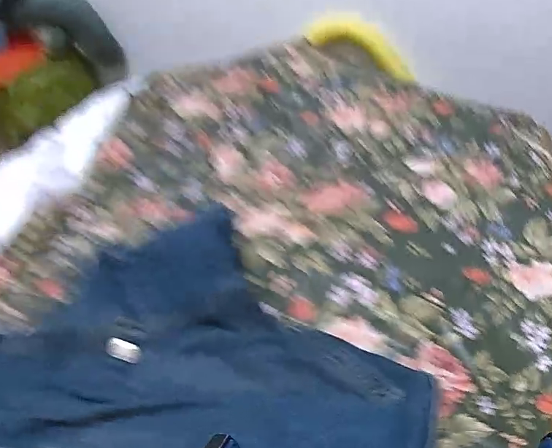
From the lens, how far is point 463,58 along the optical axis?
124.3 cm

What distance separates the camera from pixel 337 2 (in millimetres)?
1283

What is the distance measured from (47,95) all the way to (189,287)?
4.834ft

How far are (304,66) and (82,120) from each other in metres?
0.424

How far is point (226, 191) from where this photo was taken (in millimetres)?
586

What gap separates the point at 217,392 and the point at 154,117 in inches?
20.96

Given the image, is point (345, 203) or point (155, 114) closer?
point (345, 203)

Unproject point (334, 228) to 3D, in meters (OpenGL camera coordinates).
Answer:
(0.052, -0.004, -0.399)

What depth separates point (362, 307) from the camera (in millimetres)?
324

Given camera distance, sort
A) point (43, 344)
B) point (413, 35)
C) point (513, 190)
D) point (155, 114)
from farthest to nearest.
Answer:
point (413, 35)
point (155, 114)
point (513, 190)
point (43, 344)

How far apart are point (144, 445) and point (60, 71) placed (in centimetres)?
159.9

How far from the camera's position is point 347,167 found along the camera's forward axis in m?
0.553

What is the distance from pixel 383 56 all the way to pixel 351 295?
116.8 centimetres

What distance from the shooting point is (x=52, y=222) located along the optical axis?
0.574 m

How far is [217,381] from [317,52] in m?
0.621

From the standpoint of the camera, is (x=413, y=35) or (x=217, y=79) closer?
(x=217, y=79)

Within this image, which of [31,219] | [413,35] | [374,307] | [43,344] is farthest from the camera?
[413,35]

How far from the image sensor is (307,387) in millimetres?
273

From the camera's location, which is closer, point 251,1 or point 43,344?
point 43,344

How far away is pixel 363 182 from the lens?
1.542 ft

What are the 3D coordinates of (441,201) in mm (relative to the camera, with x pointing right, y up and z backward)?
(164, 26, -431)

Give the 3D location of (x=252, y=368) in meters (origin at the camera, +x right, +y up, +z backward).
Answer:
(-0.018, -0.095, -0.289)

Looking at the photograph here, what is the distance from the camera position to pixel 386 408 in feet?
0.848
